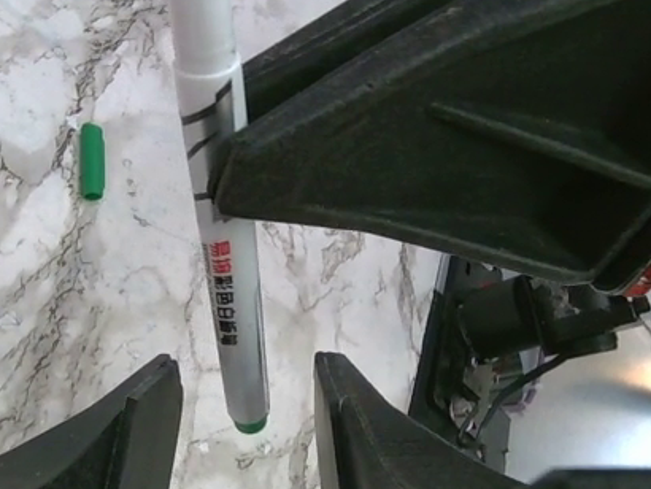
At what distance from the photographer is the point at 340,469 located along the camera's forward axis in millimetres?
95

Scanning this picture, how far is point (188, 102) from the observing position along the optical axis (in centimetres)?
8.9

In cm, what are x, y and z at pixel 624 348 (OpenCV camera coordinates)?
(39.4, 13.8, 84.4)

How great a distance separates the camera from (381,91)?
9.5cm

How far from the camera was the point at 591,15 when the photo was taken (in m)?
0.102

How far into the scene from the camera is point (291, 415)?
0.383 meters

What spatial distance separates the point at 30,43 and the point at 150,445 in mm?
304

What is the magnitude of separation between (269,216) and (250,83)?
0.069ft

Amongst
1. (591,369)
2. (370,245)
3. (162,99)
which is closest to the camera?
(162,99)

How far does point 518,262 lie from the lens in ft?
0.403

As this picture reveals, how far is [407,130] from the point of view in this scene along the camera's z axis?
103 mm

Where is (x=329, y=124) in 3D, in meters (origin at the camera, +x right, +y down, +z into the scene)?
(0.000, -0.018, 0.096)

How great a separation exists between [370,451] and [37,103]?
0.308 m

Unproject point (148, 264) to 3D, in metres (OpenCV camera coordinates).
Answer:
(-0.100, 0.011, 0.344)

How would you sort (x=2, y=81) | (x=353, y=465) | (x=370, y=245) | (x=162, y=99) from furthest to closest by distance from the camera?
(x=370, y=245), (x=162, y=99), (x=2, y=81), (x=353, y=465)

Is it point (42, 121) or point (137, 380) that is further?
point (42, 121)

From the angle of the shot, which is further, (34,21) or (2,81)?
(34,21)

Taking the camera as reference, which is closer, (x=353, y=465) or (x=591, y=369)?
(x=353, y=465)

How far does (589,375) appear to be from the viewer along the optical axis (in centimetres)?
73.4

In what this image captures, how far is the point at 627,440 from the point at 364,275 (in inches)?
18.63

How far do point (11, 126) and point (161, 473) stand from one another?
256 mm

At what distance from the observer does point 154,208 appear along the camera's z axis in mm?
360

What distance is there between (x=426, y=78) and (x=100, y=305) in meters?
0.258
